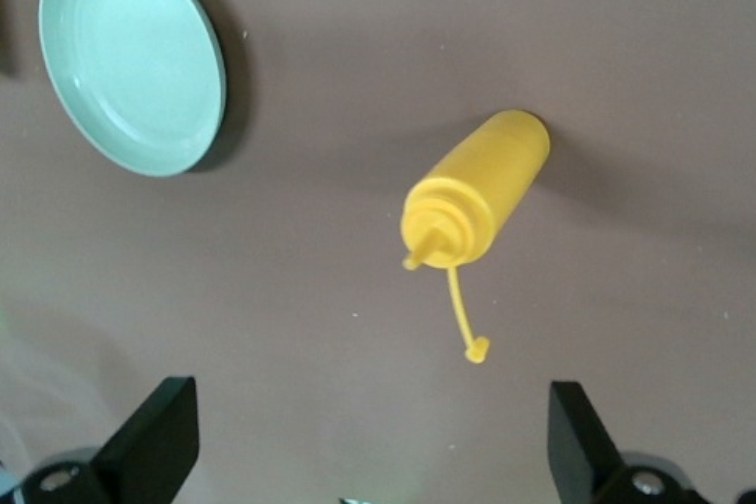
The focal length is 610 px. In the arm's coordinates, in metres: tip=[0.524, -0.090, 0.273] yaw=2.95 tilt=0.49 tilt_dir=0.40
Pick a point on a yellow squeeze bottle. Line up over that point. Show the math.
Yellow squeeze bottle: pixel (457, 207)
Going straight down, the gripper lands at: (566, 123)
Gap right in the image: about -0.025 m
Gap up in the image: about -0.004 m
Image right, in the arm's axes = (cos(yaw), sin(yaw)) = (cos(2.95), sin(2.95)) = (-0.982, 0.190)
Image up, in the arm's axes = (-sin(yaw), cos(yaw)) = (-0.190, -0.982)
Move = gap right * image right + gap up * image up = -0.025 * (-0.982, 0.190) + (-0.004) * (-0.190, -0.982) = (0.025, -0.001) m
Target = tip + move = (0.524, -0.090) + (0.025, -0.001) = (0.549, -0.091) m
Length of the move = sqrt(0.025^2 + (-0.001)^2) = 0.025 m
Lined up before the move (within 0.02 m)? 0.025 >= 0.02, so no
